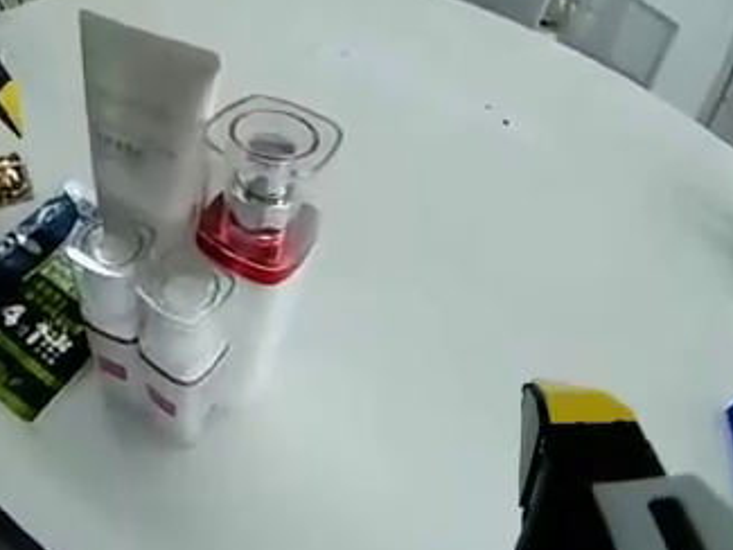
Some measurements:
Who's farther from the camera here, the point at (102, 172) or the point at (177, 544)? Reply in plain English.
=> The point at (177, 544).
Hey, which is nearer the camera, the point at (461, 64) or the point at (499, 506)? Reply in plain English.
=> The point at (499, 506) is closest.
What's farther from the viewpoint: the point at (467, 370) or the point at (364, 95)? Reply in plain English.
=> It would be the point at (364, 95).
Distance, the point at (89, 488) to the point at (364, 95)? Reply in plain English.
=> My estimate is 0.462 m.
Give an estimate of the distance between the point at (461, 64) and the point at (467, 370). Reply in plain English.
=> Close to 0.517 m.
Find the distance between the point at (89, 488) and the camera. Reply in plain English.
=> Close to 0.189 m.
